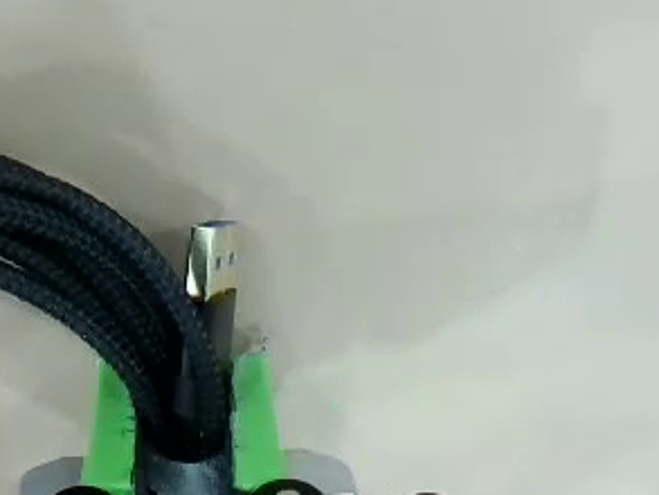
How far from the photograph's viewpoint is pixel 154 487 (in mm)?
137

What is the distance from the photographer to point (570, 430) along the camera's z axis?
7.26 inches

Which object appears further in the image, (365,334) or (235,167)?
(365,334)

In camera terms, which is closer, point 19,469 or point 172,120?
point 172,120

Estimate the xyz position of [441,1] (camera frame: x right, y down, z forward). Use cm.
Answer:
(2.0, -4.1, 13.4)

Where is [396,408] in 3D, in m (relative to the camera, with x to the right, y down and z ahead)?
(0.015, 0.033, 0.169)

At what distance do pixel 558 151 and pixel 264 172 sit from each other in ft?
0.187

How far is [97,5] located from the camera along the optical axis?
0.396 feet

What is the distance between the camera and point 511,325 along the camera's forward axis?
16.6cm

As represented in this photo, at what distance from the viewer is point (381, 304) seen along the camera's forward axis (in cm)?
15.6

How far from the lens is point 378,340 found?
0.525 ft

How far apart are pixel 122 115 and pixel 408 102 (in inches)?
1.93

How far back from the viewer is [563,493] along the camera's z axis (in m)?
0.194

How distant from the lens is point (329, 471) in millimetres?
120

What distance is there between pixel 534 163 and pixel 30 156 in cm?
9.2

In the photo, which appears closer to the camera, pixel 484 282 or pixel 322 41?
pixel 322 41

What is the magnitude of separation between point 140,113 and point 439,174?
0.179 feet

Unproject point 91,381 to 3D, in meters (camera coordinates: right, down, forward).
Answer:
(-0.045, 0.026, 0.149)

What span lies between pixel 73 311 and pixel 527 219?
87 mm

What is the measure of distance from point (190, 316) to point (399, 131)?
0.048 m

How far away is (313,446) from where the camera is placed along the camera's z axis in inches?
6.61
